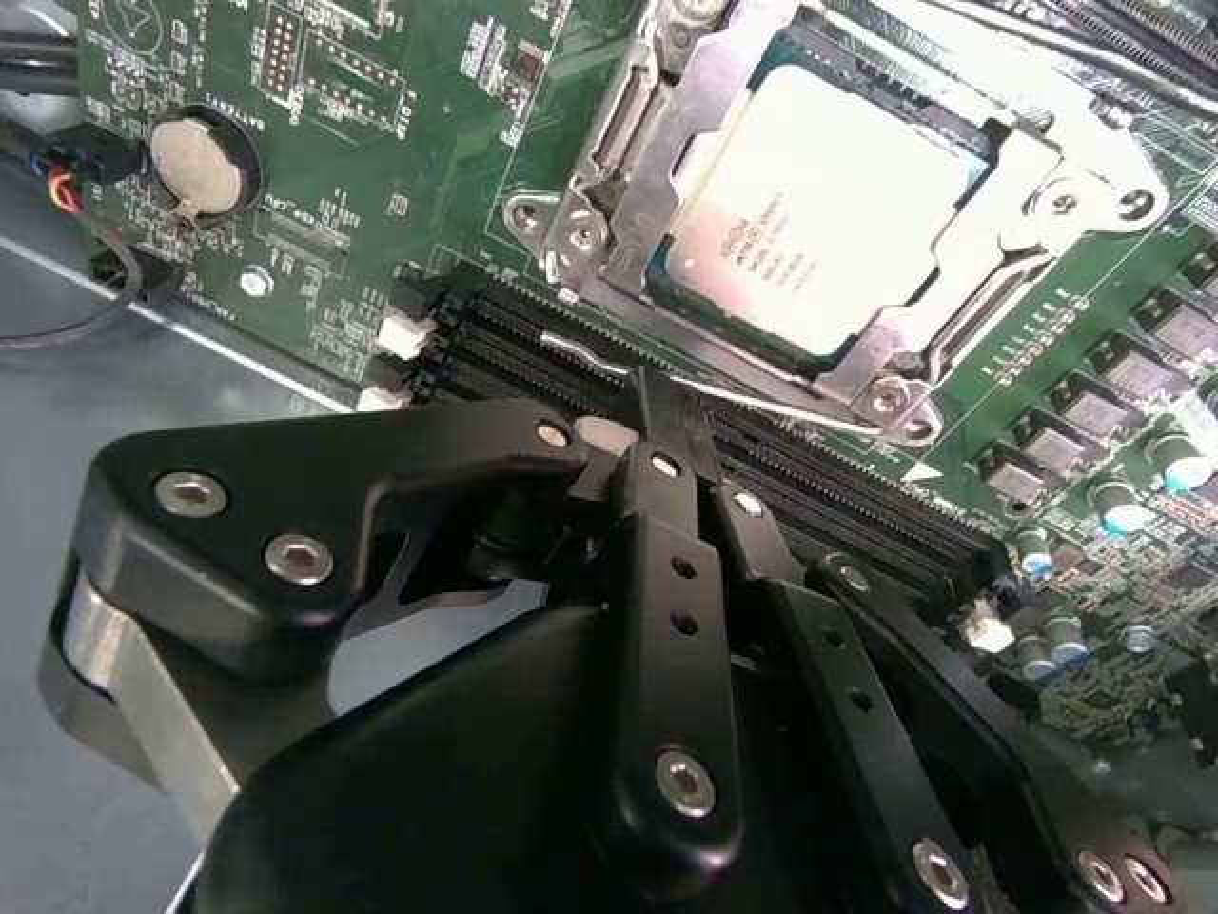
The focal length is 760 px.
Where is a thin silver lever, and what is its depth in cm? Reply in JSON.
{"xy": [573, 351], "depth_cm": 16.8}
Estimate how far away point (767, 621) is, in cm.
10.1
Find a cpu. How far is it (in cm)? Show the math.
Location: (838, 191)
Endpoints: (757, 328), (869, 104)
Size in pixels = √((869 - 757)² + (328 - 104)²) = 250 px
Real size ≈ 4.4 cm
Distance = focal length · real size / size in pixels = 760 · 4.4 / 250 = 13.4 cm
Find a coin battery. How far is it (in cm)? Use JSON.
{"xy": [200, 170], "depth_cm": 15.7}
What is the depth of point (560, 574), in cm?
11.6
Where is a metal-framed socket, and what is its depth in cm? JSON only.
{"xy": [628, 134], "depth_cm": 13.5}
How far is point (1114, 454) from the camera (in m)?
0.159
